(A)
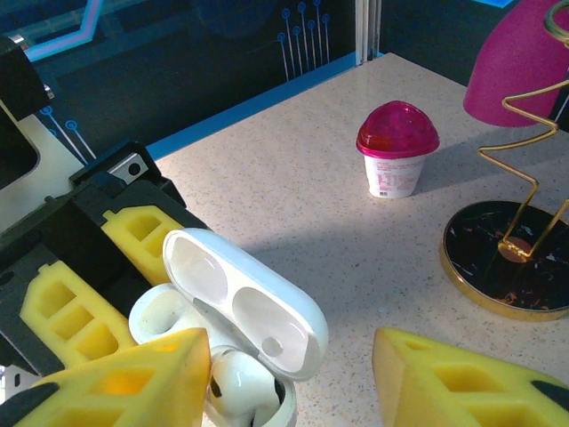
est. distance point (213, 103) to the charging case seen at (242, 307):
27.2 inches
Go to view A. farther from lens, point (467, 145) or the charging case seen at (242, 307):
Point (467, 145)
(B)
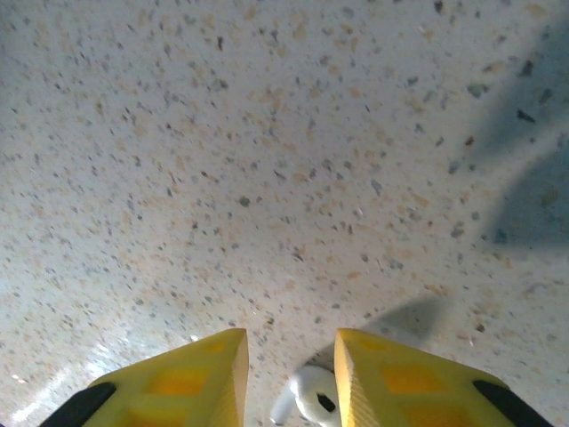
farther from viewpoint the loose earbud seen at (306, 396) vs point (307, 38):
The loose earbud seen at (306, 396)
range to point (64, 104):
5.3 inches
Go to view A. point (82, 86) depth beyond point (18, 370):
7.1 inches
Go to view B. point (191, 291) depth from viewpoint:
5.2 inches
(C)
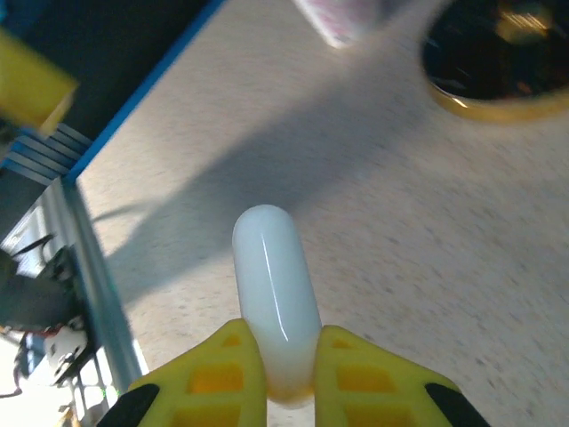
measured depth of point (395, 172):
11.5 inches
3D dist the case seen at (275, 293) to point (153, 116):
21.7 inches
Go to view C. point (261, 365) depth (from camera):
2.8 inches
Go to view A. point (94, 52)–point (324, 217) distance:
18.0 inches
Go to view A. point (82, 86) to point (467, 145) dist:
25.1 inches
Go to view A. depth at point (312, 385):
13.9 inches
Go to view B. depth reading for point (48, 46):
5.2 inches
